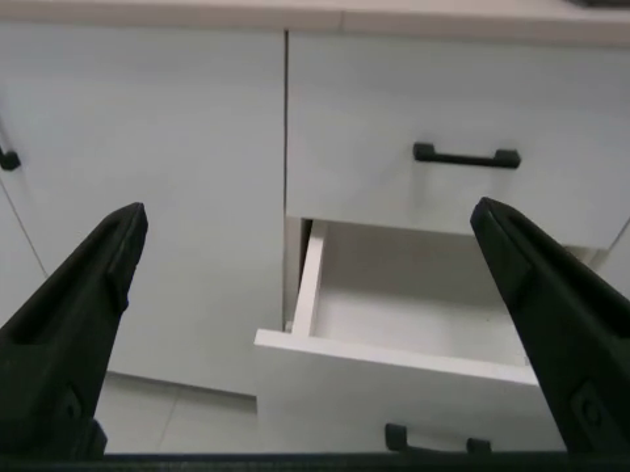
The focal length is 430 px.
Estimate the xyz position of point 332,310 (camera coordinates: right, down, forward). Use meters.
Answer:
(0.023, 0.108, 0.625)

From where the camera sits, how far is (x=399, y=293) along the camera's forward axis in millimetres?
658

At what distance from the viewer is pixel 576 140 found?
43.1cm

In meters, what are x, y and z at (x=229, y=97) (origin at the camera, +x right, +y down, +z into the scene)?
(-0.088, -0.140, 0.431)

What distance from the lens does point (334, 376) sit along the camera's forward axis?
1.281 feet

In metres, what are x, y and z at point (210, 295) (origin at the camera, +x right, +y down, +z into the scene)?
(-0.153, 0.087, 0.613)

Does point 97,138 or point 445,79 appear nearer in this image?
point 445,79

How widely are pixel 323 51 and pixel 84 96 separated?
259mm

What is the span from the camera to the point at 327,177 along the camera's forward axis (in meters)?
0.477

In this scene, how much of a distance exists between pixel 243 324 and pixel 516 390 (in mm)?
389

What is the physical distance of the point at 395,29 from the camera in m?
0.365

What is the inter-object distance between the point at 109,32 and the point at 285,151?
0.207m

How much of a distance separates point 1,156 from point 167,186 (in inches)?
7.85

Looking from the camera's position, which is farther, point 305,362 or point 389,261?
point 389,261

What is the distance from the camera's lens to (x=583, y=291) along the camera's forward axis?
0.096 m

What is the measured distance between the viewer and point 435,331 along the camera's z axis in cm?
61.1

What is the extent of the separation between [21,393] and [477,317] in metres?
0.633

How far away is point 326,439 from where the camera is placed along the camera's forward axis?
18.02 inches

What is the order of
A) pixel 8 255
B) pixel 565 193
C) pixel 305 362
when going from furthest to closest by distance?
pixel 8 255 > pixel 565 193 > pixel 305 362

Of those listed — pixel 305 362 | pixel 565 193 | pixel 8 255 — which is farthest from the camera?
pixel 8 255

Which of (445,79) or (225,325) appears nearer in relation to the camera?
(445,79)

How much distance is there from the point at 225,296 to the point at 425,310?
29.2 centimetres

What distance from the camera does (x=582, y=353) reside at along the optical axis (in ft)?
0.289
